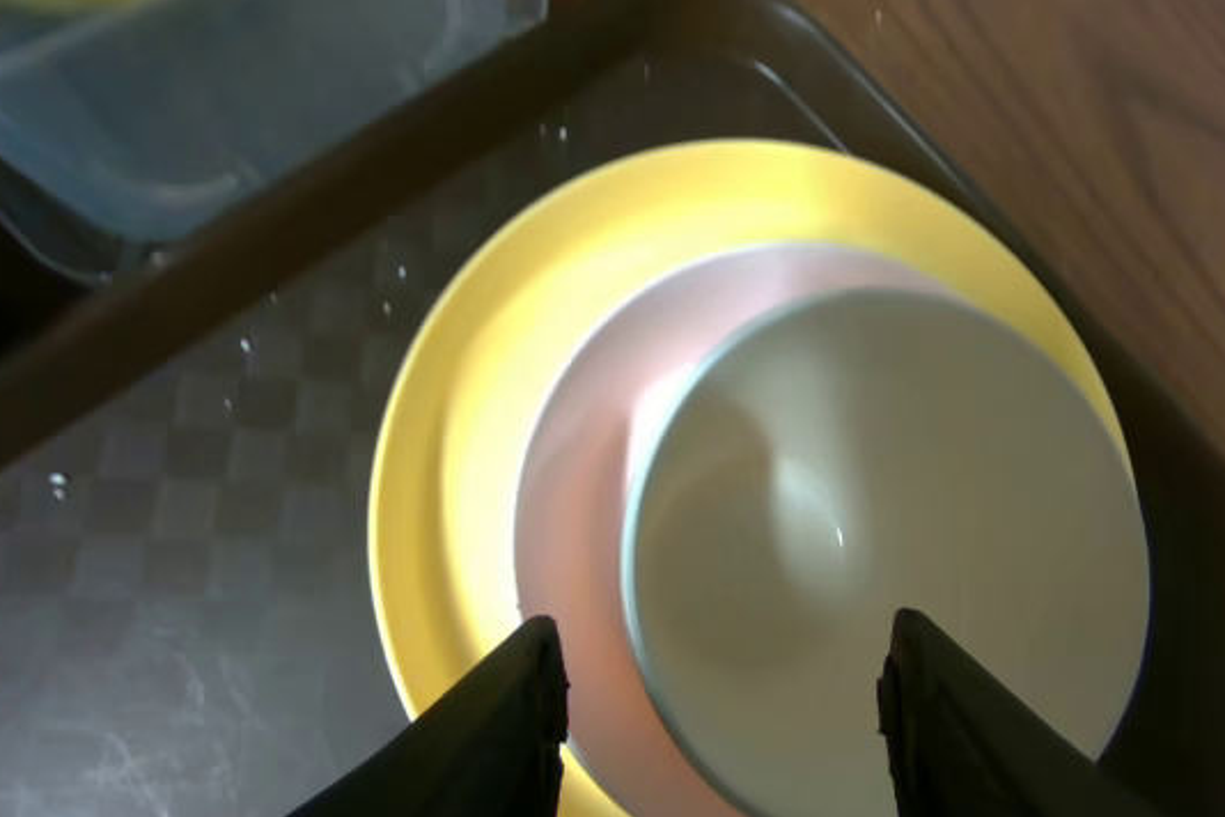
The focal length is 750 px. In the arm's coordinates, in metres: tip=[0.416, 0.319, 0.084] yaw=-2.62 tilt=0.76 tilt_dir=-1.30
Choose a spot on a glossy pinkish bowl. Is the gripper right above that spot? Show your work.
Glossy pinkish bowl: pixel (622, 382)
Spot straight below the gripper: (627, 658)
Offset right in the picture ≈ -0.008 m
Offset up in the picture ≈ 0.056 m
Picture right, in the arm's axes = (cos(yaw), sin(yaw)) = (cos(-2.62), sin(-2.62)) = (-0.867, -0.498)
Picture up, in the arm's axes = (-sin(yaw), cos(yaw)) = (0.498, -0.867)
Move = offset right × picture right + offset up × picture up = -0.008 × (-0.867, -0.498) + 0.056 × (0.498, -0.867) = (0.035, -0.045) m
New position = tip + move = (0.416, 0.319) + (0.035, -0.045) = (0.451, 0.274) m
Length of the move = √(0.035² + (-0.045)²) = 0.057 m
Lined up (within 0.02 m)? 0.057 ≥ 0.02, so no
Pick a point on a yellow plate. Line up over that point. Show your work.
Yellow plate: pixel (684, 203)
Spot straight below the gripper: (627, 658)
Offset right in the picture ≈ 0.007 m
Offset up in the picture ≈ 0.113 m
Picture right, in the arm's axes = (cos(yaw), sin(yaw)) = (cos(-2.62), sin(-2.62)) = (-0.867, -0.498)
Picture up, in the arm's axes = (-sin(yaw), cos(yaw)) = (0.498, -0.867)
Move = offset right × picture right + offset up × picture up = 0.007 × (-0.867, -0.498) + 0.113 × (0.498, -0.867) = (0.050, -0.101) m
New position = tip + move = (0.416, 0.319) + (0.050, -0.101) = (0.466, 0.218) m
Length of the move = √(0.050² + (-0.101)²) = 0.113 m
Lined up before moving (within 0.02 m)? 0.113 ≥ 0.02, so no
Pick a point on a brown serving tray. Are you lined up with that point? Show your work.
Brown serving tray: pixel (650, 72)
Spot straight below the gripper: (627, 658)
Offset right in the picture ≈ -0.003 m
Offset up in the picture ≈ 0.160 m
Picture right, in the arm's axes = (cos(yaw), sin(yaw)) = (cos(-2.62), sin(-2.62)) = (-0.867, -0.498)
Picture up, in the arm's axes = (-sin(yaw), cos(yaw)) = (0.498, -0.867)
Move = offset right × picture right + offset up × picture up = -0.003 × (-0.867, -0.498) + 0.160 × (0.498, -0.867) = (0.082, -0.137) m
New position = tip + move = (0.416, 0.319) + (0.082, -0.137) = (0.498, 0.182) m
Length of the move = √(0.082² + (-0.137)²) = 0.160 m
Lined up (within 0.02 m)? 0.160 ≥ 0.02, so no
